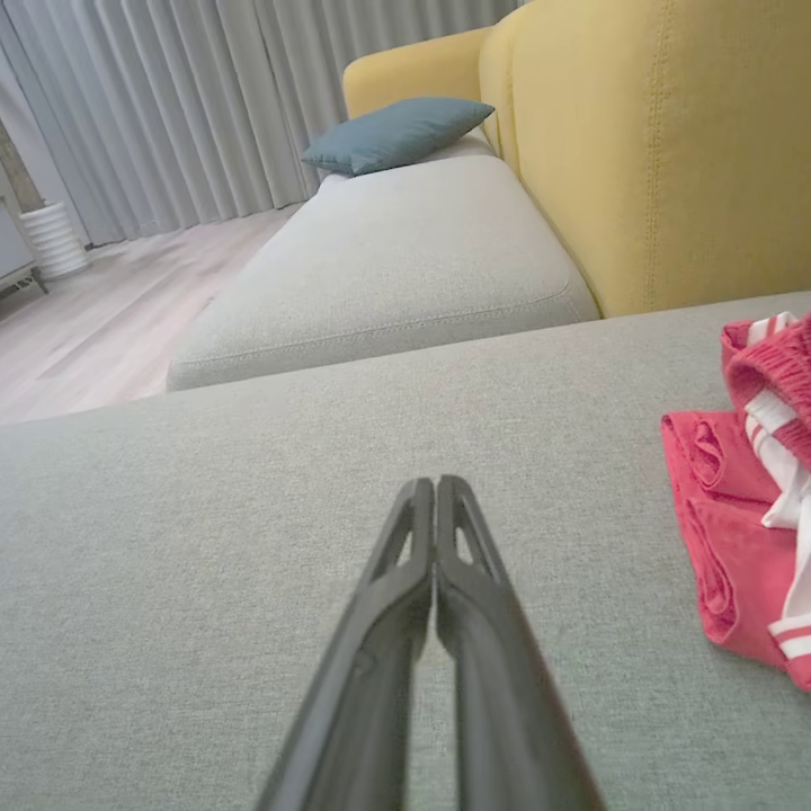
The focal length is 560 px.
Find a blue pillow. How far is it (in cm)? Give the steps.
Location: (380, 142)
Edges: (314, 166), (481, 103)
Apparent size = √((481 − 314)² + (166 − 103)²) = 178 px
Real size ≈ 54.1 cm
Distance from the camera = focal length × real size ÷ apparent size = 560 × 54.1 ÷ 178 = 170.2 cm
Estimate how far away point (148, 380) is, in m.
1.562
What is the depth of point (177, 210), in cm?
362.8
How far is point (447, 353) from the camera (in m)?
0.478
